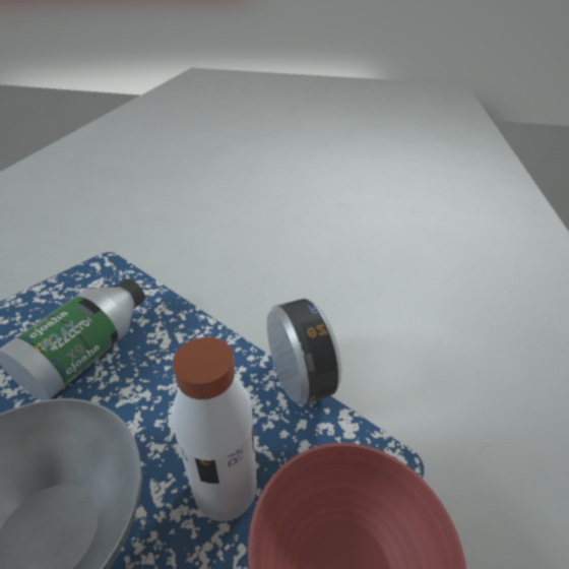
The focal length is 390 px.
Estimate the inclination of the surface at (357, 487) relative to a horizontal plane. Approx. 55°
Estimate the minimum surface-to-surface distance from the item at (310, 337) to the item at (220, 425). Approx. 5 centimeters
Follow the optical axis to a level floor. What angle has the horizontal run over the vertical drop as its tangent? Approx. 51°
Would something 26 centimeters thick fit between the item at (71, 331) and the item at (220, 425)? No
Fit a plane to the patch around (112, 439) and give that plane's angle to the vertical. Approx. 33°
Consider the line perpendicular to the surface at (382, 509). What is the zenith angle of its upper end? Approx. 49°
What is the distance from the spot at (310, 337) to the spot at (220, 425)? Approx. 11 centimeters
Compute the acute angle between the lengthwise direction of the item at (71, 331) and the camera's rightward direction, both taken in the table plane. Approx. 62°
